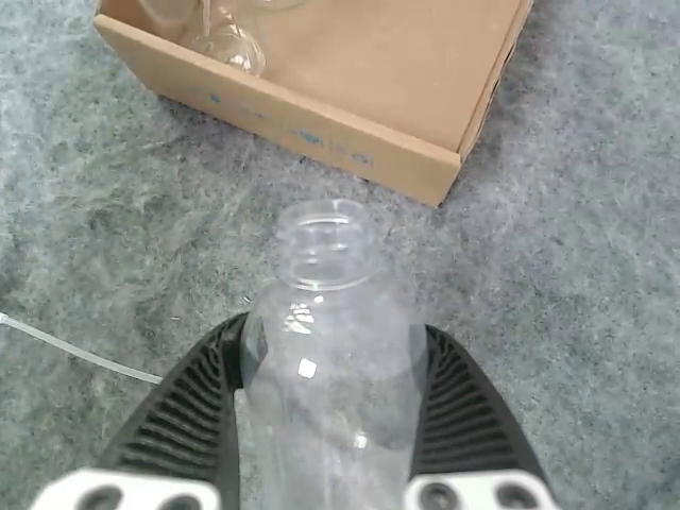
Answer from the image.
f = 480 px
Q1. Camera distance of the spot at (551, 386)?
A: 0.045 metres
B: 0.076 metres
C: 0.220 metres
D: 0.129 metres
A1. C: 0.220 metres

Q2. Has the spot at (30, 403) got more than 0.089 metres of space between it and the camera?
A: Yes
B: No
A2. A: Yes

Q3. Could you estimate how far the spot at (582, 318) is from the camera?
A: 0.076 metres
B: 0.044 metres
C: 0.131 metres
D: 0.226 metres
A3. D: 0.226 metres

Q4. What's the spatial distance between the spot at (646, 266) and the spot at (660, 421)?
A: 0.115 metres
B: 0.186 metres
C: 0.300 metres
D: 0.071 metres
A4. D: 0.071 metres

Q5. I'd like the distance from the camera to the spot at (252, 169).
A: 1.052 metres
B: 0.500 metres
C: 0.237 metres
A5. C: 0.237 metres

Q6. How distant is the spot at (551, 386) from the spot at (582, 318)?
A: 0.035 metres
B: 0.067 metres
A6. A: 0.035 metres

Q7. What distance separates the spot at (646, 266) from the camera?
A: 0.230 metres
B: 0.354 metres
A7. A: 0.230 metres

